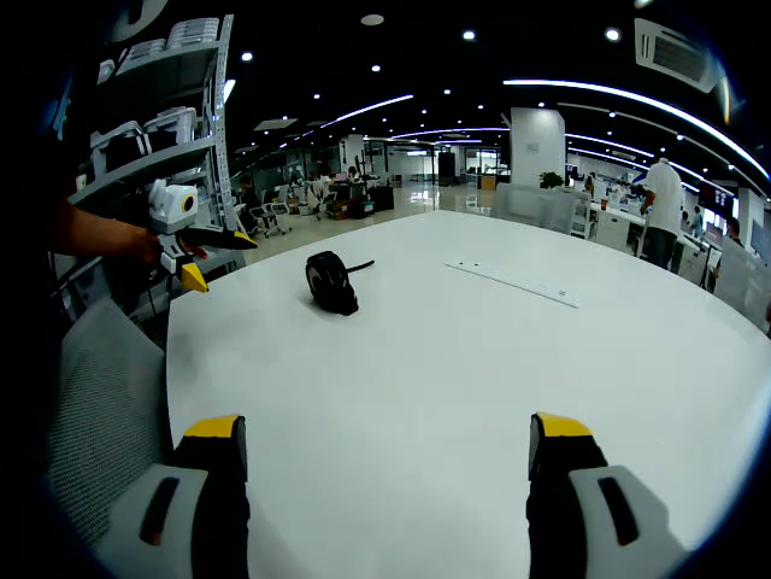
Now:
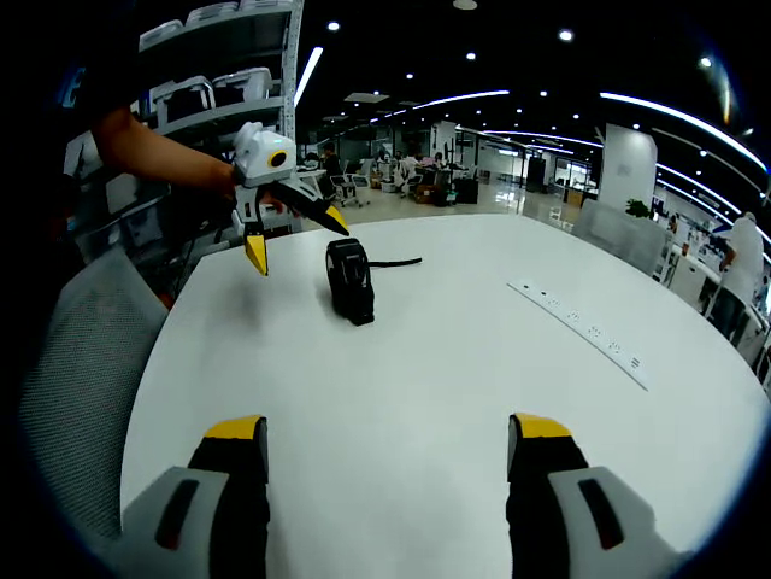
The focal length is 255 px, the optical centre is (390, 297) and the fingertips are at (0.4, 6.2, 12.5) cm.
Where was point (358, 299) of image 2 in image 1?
[343, 296]
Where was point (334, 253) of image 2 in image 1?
[317, 264]
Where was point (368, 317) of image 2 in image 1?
[354, 308]
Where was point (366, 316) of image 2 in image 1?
[354, 307]
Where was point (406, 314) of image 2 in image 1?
[380, 301]
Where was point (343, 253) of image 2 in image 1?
[326, 262]
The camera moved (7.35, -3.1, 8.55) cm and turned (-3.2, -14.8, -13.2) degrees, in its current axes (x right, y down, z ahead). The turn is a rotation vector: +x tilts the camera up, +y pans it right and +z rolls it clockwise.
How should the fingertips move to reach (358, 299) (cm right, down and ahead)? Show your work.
In image 1: (343, 296)
Lens distortion: small
With the camera's turn undone = (343, 296) rotated by (3.2, 14.8, 13.2) degrees = (412, 279)
Disparity in x = 412 - 358 = 54 px
Pixels from centre = 412 - 390 = 22 px
Depth = (focal length · move right - pixels from centre · move ahead) / disparity = (255 · 7.35 - 22 · 8.55) / 54 = (1874.25 - 188.1) / 54 = 1686.15 / 54 = 31.2 cm
Right of the camera = (x - centre x) · depth / focal length = (358 - 390) · 31.2 / 255 = -3.9 cm
Down from the camera = (y - centre y) · depth / focal length = (299 - 297) · 31.2 / 255 = 0.2 cm
Offset = (right, down, depth) - fingertips = (-3.9, 0.2, 31.2) - (0.4, 6.2, 12.5) = (-4.3, -6.0, 18.7) cm
Between the fingers? no
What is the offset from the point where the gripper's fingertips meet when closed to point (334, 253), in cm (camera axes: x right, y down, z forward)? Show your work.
In image 1: (317, 264)
Lens distortion: small
With the camera's turn undone = (317, 264) rotated by (3.2, 14.8, 13.2) degrees = (395, 243)
Disparity in x = 395 - 334 = 61 px
Pixels from centre = 395 - 390 = 5 px
Depth = (focal length · move right - pixels from centre · move ahead) / disparity = (255 · 7.35 - 5 · 8.55) / 61 = (1874.25 - 42.75) / 61 = 1831.5 / 61 = 30.0 cm
Right of the camera ≈ -6.7 cm
Down from the camera ≈ -5.3 cm
Offset = (right, down, depth) - fingertips = (-6.7, -5.3, 30.0) - (0.4, 6.2, 12.5) = (-7.1, -11.5, 17.5) cm
Between the fingers? no
